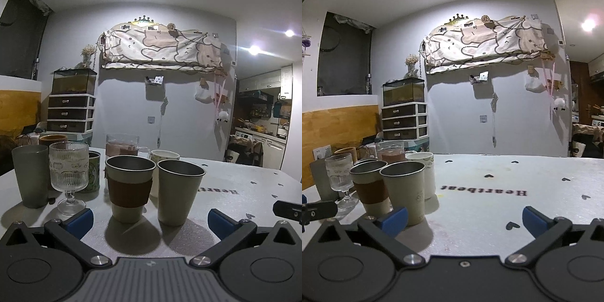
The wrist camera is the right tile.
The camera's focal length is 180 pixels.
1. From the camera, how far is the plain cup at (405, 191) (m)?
0.29
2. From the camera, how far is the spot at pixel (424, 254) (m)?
0.23
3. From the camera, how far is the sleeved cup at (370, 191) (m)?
0.31
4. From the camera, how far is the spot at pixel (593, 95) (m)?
2.55
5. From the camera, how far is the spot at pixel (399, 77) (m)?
1.51
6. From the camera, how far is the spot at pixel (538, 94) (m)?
1.16
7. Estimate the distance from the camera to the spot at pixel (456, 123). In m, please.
1.44
